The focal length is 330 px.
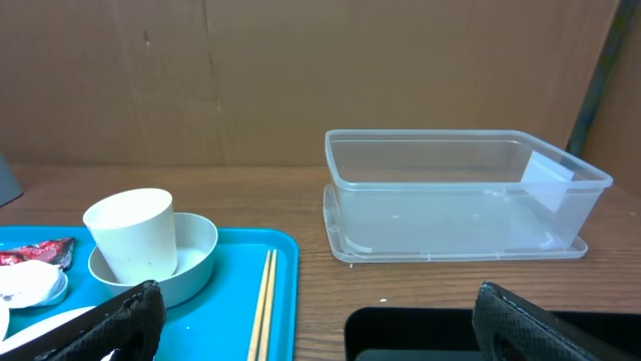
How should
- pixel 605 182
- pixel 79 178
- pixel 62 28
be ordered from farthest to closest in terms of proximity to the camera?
pixel 79 178 > pixel 62 28 > pixel 605 182

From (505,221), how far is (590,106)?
416 millimetres

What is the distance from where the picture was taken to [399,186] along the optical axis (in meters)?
0.348

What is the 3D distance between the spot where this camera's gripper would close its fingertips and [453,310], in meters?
0.218

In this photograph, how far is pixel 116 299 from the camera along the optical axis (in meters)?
0.078

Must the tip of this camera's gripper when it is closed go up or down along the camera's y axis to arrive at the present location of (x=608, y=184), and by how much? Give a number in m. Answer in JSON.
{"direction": "up", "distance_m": 0.030}

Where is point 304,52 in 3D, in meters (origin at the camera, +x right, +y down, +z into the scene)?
(-0.021, -0.214, 0.549)

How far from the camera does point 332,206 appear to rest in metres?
0.502

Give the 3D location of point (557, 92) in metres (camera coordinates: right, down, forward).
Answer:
(0.440, -0.159, 0.591)

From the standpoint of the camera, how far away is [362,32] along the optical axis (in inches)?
21.14

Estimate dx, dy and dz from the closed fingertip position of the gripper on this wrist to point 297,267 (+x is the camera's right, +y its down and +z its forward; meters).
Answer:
(-0.023, 0.068, 0.285)

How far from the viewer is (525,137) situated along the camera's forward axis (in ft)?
1.601

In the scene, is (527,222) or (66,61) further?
(66,61)

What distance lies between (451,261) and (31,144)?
75.5 cm

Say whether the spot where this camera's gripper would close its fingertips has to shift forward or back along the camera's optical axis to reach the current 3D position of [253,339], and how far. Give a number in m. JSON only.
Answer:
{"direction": "forward", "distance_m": 0.190}

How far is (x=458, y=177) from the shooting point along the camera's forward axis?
0.533 metres

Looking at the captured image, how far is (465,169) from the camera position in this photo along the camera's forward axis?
52.9 centimetres

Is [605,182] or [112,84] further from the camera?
[112,84]

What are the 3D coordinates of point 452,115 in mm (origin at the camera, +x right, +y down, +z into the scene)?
(252, -118, 606)

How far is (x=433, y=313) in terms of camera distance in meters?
0.268

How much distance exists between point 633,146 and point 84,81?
37.70 inches

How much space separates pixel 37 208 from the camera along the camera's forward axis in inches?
19.09

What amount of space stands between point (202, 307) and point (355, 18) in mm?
473

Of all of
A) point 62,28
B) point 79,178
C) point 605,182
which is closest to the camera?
point 605,182

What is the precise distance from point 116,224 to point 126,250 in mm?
42

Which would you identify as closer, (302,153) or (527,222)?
(527,222)

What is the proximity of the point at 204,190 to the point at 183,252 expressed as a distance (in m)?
0.183
